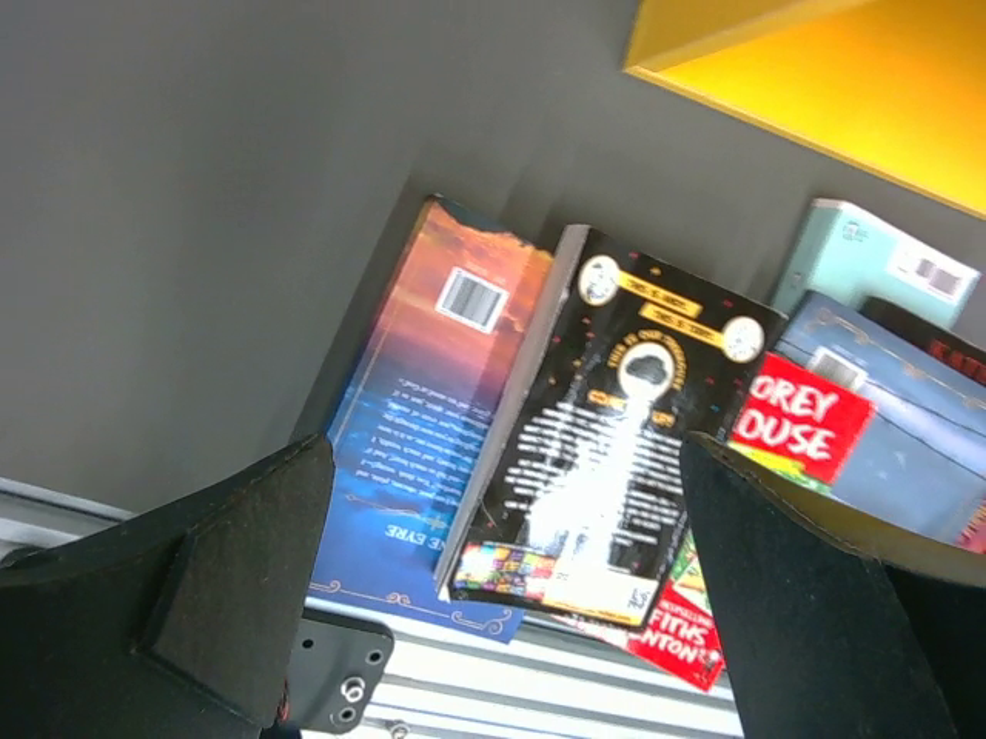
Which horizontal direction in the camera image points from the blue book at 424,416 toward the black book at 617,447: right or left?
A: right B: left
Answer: A
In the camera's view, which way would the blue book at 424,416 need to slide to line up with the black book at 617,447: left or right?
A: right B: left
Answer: A
